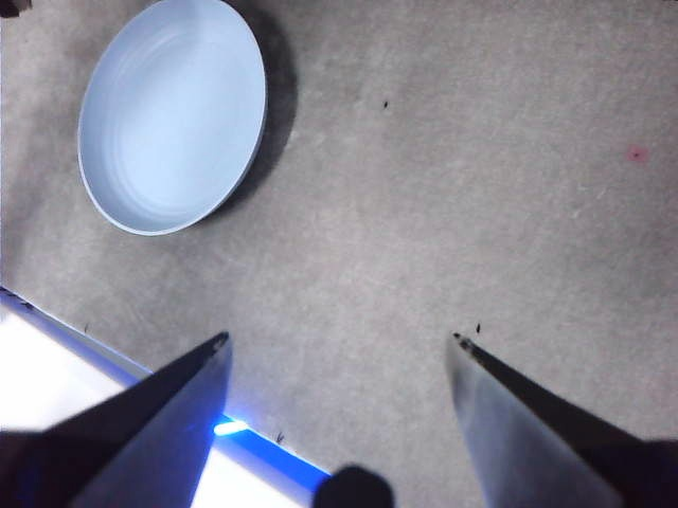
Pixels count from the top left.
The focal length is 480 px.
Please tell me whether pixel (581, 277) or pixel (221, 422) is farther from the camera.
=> Pixel (221, 422).
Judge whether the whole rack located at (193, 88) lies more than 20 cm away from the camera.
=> Not found.
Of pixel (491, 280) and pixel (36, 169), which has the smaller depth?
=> Pixel (491, 280).
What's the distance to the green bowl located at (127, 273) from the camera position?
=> No green bowl in view.
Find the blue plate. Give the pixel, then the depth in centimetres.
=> (171, 118), 41 cm
